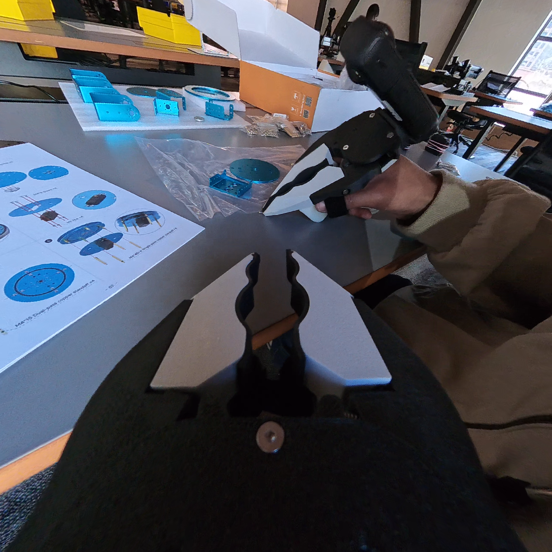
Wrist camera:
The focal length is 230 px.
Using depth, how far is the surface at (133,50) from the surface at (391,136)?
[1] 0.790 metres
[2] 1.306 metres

2

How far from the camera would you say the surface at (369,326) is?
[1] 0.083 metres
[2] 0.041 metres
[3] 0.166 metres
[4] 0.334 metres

1

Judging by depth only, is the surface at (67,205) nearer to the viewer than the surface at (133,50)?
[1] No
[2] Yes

2

